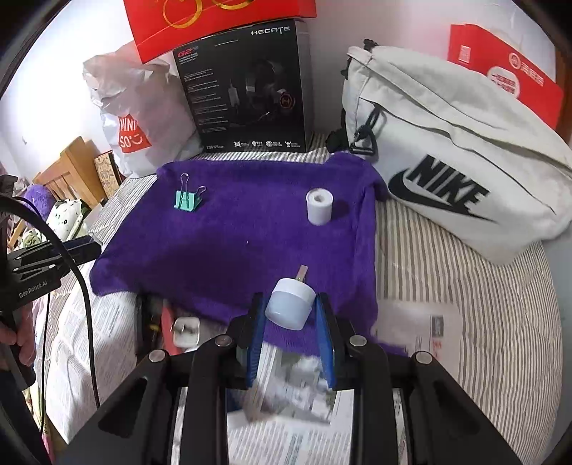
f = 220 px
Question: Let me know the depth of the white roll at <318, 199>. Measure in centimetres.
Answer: about 24.5 centimetres

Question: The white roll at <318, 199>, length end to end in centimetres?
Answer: about 4.2 centimetres

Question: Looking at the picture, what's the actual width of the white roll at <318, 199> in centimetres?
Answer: about 2.7 centimetres

